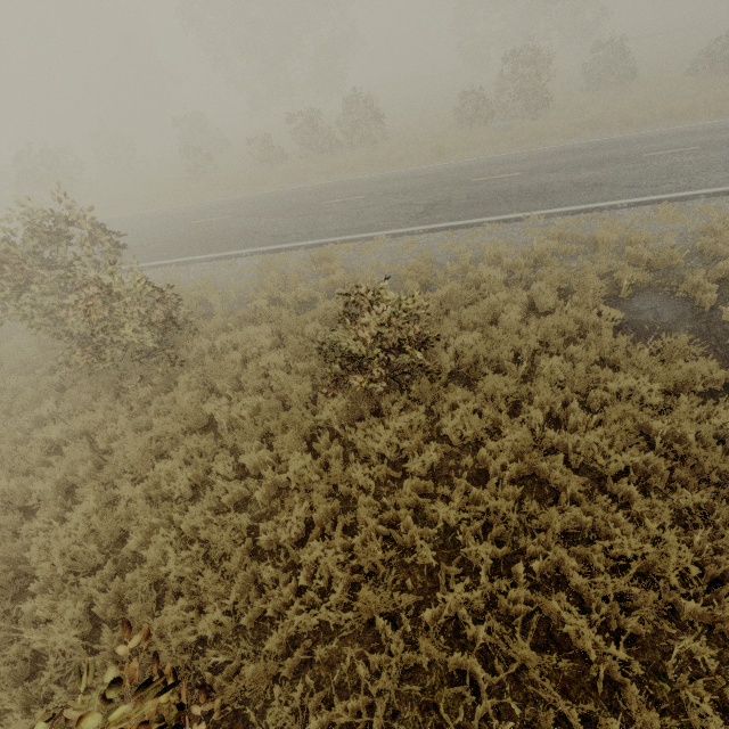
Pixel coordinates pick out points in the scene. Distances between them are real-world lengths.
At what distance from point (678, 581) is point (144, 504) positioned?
258 inches

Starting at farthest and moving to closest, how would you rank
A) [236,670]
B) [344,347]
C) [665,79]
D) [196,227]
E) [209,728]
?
1. [665,79]
2. [196,227]
3. [344,347]
4. [236,670]
5. [209,728]

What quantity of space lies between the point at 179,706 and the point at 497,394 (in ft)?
16.4

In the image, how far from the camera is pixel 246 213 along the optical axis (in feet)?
50.5

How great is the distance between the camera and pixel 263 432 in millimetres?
6500

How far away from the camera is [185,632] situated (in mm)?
4023

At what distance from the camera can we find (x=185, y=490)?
5.70 m

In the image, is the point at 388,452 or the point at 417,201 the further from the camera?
the point at 417,201

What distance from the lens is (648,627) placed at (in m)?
3.50

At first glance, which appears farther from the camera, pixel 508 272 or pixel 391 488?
pixel 508 272

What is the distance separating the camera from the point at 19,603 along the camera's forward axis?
495 cm

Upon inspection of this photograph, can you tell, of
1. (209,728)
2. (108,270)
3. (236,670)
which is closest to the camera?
(209,728)

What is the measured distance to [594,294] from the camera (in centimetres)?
748

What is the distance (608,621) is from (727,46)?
33162 mm

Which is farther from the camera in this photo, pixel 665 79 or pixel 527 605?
pixel 665 79

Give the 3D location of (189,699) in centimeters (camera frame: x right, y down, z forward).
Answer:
(-180, 345, 374)

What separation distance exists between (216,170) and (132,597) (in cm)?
2536

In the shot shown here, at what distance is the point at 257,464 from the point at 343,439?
1.43 meters

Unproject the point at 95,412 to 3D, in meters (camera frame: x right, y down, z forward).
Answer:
(-5.25, 0.94, 7.11)

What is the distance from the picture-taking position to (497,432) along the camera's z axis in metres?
5.77

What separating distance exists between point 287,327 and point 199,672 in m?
6.19

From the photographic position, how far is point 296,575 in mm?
4637

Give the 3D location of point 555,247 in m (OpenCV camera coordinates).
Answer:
(4.66, -2.85, 8.91)
